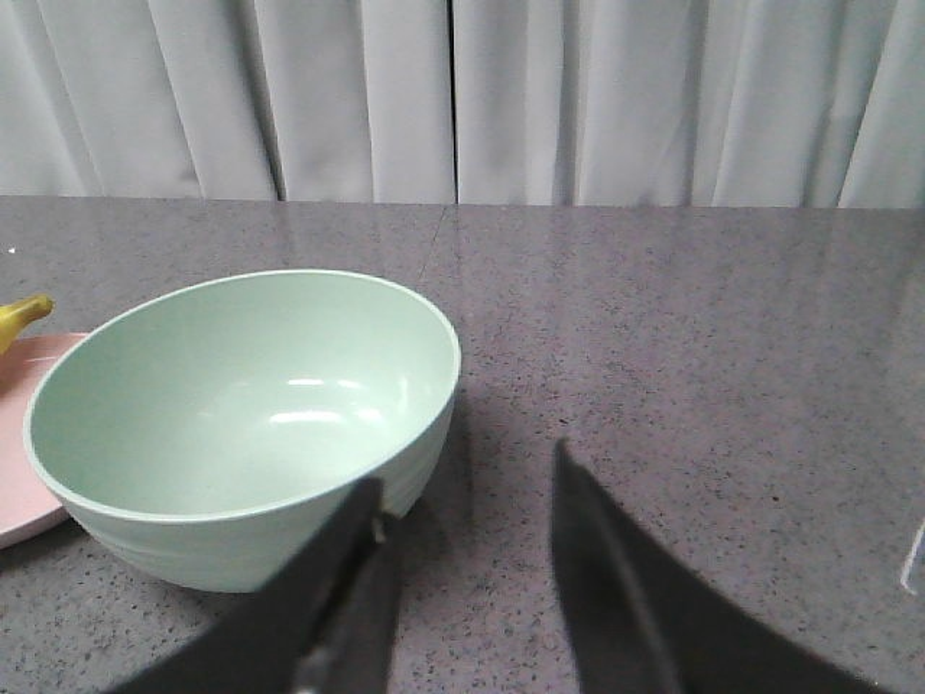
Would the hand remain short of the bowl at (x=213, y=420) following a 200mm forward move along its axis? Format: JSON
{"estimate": true}
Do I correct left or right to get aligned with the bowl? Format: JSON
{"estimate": "left"}
